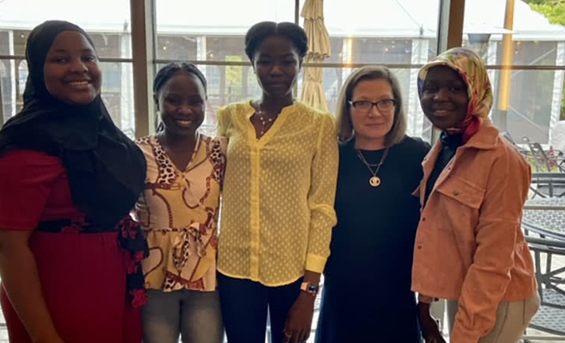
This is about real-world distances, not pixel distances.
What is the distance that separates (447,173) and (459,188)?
0.06 meters

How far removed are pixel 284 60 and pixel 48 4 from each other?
131cm

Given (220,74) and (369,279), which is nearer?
(369,279)

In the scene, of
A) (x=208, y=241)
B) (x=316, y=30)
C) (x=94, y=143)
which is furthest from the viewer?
(x=316, y=30)

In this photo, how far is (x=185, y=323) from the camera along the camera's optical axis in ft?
4.66

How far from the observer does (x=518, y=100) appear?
203 cm

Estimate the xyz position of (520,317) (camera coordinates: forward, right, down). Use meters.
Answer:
(1.21, 0.65, 0.40)

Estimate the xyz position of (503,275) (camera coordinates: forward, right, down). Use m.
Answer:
(1.16, 0.58, 0.27)

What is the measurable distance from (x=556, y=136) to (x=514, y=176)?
3.79ft

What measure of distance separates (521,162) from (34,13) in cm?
205

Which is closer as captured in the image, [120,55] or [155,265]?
[155,265]

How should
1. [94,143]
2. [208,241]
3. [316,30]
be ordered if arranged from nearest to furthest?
[94,143], [208,241], [316,30]

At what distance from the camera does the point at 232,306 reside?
141 centimetres

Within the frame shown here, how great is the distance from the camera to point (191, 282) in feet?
4.52

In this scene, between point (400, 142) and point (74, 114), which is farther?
point (400, 142)

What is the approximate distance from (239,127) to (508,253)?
0.87 metres

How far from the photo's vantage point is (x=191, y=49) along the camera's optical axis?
205cm

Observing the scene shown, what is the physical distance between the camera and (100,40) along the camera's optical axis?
198 cm

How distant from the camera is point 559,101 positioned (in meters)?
2.02

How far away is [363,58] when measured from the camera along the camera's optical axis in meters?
2.05

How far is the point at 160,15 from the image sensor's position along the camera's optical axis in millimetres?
2011

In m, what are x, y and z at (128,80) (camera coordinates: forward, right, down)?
(1.96, -0.68, -0.40)

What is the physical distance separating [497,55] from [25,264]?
6.45 feet
